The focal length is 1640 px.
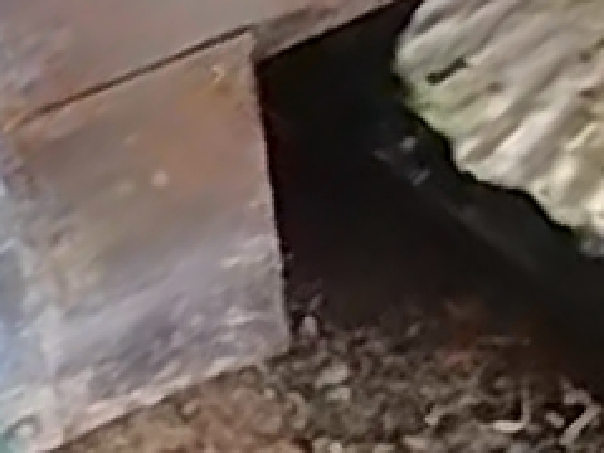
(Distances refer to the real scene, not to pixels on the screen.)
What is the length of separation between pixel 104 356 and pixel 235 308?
5.3 cm

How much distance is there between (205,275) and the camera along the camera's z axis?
0.628 meters

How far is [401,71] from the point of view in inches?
27.10

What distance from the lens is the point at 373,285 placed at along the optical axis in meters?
0.709

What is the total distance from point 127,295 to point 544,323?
0.165m

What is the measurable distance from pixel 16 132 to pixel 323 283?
226 mm

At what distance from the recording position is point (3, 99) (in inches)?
20.02

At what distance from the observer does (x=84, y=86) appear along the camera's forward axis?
0.523 m

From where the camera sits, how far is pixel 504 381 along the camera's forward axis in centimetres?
67.5

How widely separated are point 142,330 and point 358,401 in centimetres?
9.3

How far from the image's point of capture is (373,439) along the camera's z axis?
2.160 ft

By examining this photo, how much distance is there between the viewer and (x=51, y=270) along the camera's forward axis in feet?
1.920

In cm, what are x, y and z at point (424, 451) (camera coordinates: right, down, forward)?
(4.8, 9.0, 65.4)

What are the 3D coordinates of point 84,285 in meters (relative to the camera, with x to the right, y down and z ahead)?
(-0.076, 0.021, 0.600)

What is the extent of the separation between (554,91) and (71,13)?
239mm

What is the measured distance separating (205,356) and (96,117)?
15.9cm

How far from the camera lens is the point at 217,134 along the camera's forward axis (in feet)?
1.881

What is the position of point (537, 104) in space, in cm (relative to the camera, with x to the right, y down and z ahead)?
(9.6, -5.0, 66.7)
